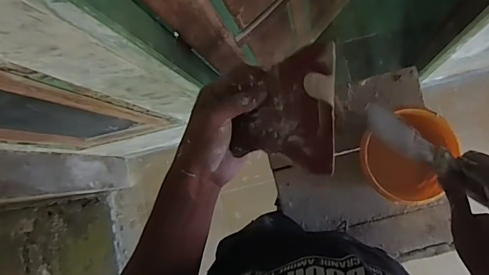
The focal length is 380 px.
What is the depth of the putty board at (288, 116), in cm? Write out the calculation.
Edge pixels: (313, 43), (313, 174)
Physical size ≈ 12.5 cm
Size in pixels = 174 - 43 = 131 px
Depth = focal length · physical size / size in pixels = 380 · 12.5 / 131 = 36.3 cm
